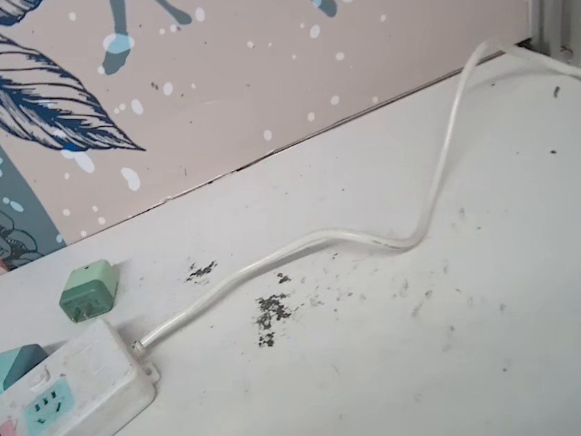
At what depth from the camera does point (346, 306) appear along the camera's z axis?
12.33 inches

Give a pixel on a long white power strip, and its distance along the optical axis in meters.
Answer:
(104, 378), 0.280 meters

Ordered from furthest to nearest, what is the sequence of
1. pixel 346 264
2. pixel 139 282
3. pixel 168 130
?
pixel 168 130, pixel 139 282, pixel 346 264

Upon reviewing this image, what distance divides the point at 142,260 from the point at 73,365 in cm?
14.7

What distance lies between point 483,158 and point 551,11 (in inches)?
8.56

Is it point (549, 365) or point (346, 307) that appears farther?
point (346, 307)

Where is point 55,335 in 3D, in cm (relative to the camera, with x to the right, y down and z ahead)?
(-21.1, 9.8, 38.5)

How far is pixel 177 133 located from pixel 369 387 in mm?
364

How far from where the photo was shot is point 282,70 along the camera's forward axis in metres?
0.523

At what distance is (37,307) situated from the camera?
43.0 centimetres

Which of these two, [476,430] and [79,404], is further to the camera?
[79,404]

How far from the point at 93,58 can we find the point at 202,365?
1.094 feet

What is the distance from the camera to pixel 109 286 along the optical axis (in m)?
0.393

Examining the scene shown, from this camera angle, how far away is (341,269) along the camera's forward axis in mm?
343

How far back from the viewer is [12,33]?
0.456m

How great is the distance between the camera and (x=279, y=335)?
1.015ft

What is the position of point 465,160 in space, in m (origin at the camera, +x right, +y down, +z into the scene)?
(0.131, -0.037, 0.398)

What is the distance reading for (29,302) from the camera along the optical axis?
44.4cm
